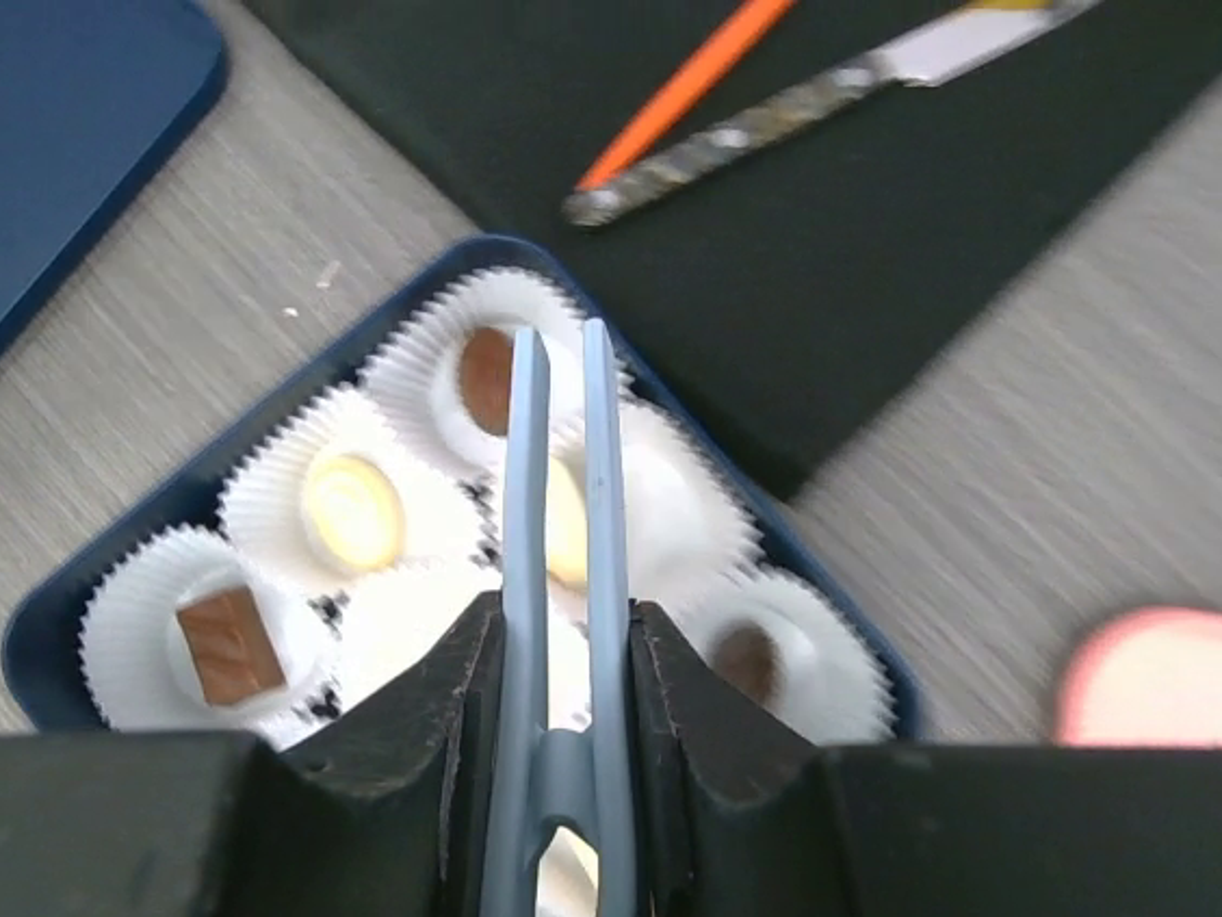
Prompt: Along the viewing direction, how far away is the black placemat at column 794, row 287? Answer in mm.
Response: 270 mm

Prompt: Please estimate the real-world length of the brown chocolate at column 226, row 634, taking its longest visible dimension. Answer in mm.
Response: 34 mm

Prompt: How far is the black placemat at column 794, row 287 away from the brown chocolate at column 226, row 634? Answer in mm.
Response: 207 mm

